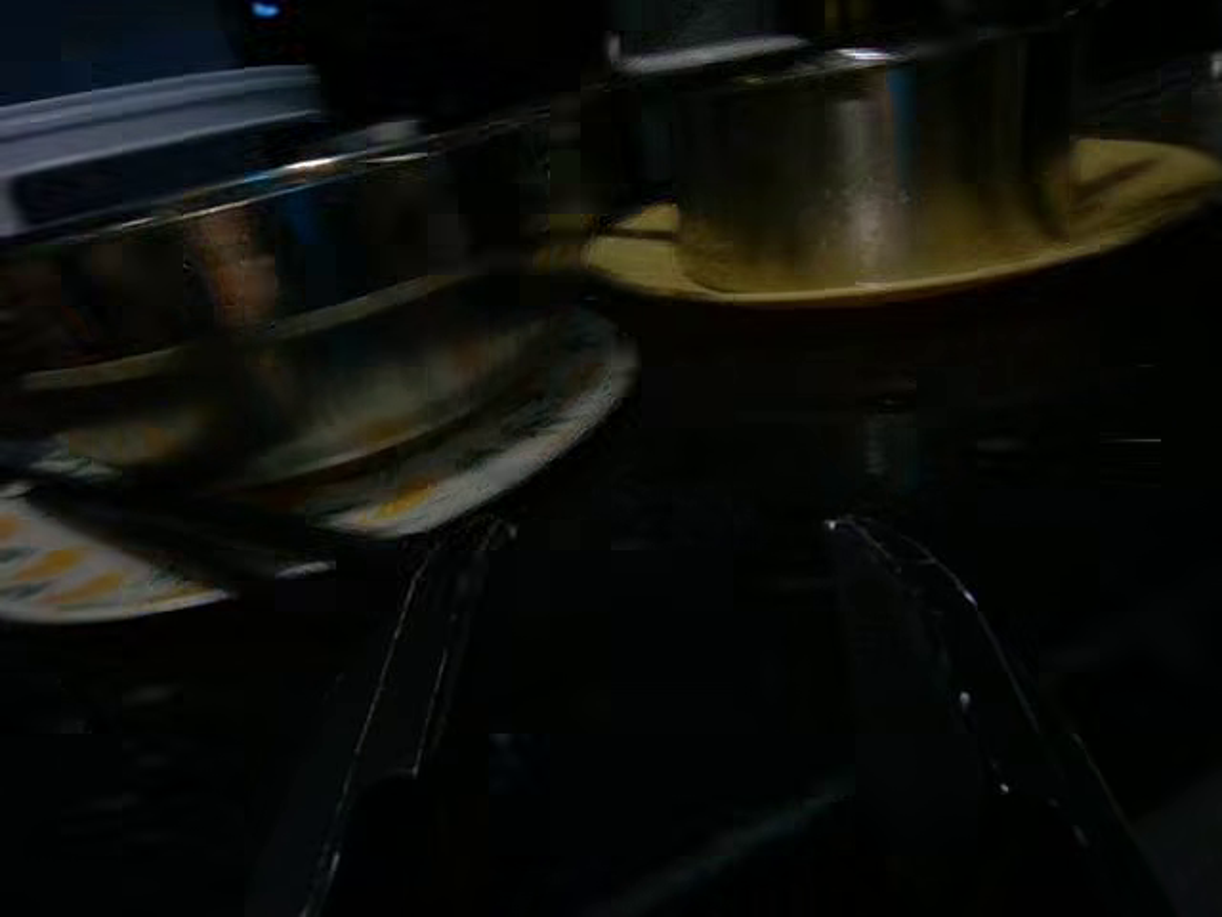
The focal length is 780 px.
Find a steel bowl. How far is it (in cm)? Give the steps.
Location: (846, 167)
Opposite edges: (676, 191), (1072, 137)
Apparent span = √((1072 - 676)² + (191 - 137)²) = 400 px
Physical span ≈ 12.9 cm
Depth = focal length × physical span / apparent span = 780 × 12.9 / 400 = 25.2 cm
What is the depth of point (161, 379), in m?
0.165
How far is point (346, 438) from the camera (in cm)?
19.1
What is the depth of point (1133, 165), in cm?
27.2
